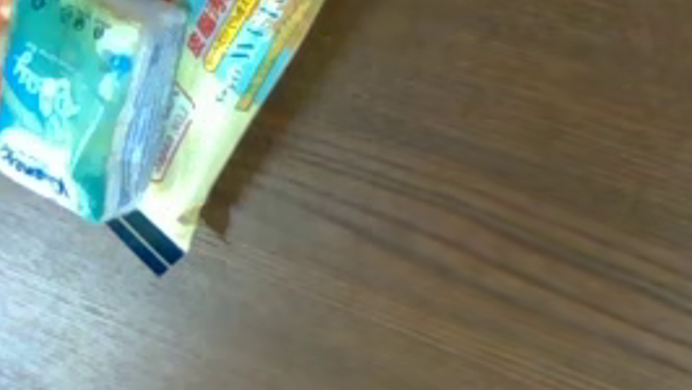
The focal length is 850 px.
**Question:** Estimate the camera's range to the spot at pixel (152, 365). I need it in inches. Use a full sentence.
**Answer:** The range from the camera to the spot at pixel (152, 365) is 13.8 in.

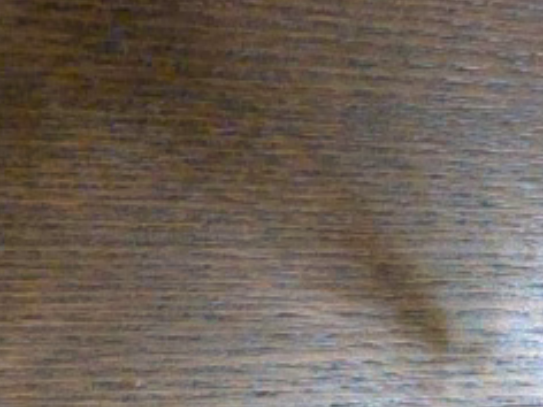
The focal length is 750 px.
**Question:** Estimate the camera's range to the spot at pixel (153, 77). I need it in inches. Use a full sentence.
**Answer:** The range from the camera to the spot at pixel (153, 77) is 3.4 in.

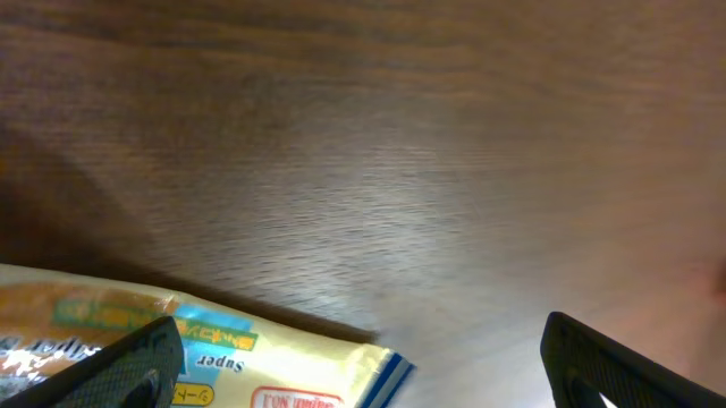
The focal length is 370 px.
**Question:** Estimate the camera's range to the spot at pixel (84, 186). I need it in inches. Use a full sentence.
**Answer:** The range from the camera to the spot at pixel (84, 186) is 3.3 in.

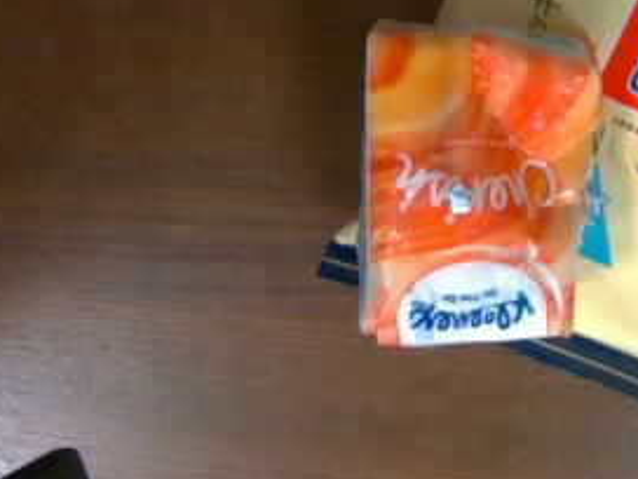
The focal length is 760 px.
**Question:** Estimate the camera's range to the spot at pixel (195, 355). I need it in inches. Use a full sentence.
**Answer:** The range from the camera to the spot at pixel (195, 355) is 10.0 in.

